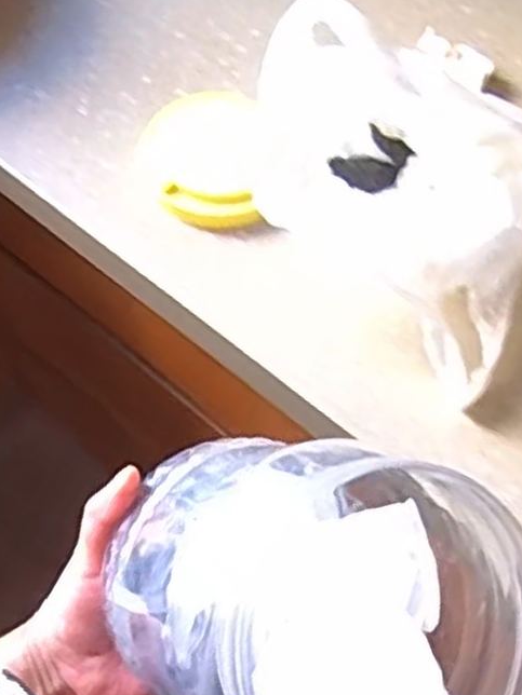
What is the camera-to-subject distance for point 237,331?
0.619 metres

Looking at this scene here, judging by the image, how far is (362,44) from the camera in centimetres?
49.9

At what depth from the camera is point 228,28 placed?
74.0 centimetres

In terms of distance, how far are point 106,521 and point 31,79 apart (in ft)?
1.480

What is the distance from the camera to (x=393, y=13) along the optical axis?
750 mm

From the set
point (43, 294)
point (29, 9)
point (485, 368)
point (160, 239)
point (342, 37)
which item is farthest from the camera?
point (43, 294)

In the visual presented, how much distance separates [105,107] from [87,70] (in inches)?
1.85

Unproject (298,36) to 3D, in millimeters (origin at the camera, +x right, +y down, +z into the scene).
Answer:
(23, -193, 523)

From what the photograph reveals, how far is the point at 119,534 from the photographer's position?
1.288ft

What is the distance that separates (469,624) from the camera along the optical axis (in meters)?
0.349

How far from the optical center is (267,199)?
2.090 feet

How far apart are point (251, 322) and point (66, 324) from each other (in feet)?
1.829

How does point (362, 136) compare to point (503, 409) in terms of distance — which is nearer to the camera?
point (503, 409)

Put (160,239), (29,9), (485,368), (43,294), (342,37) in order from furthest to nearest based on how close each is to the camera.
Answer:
(43,294), (29,9), (160,239), (485,368), (342,37)

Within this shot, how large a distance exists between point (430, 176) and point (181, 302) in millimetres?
201

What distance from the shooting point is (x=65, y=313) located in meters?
1.103

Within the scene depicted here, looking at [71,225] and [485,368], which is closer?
[485,368]

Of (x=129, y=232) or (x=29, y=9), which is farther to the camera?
(x=29, y=9)

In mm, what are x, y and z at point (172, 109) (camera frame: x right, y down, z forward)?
(-69, -186, 653)

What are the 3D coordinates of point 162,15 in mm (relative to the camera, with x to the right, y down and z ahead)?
(-88, -297, 746)

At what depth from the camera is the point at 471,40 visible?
2.422ft

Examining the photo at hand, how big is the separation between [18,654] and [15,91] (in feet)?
1.553

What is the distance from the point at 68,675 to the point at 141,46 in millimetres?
529
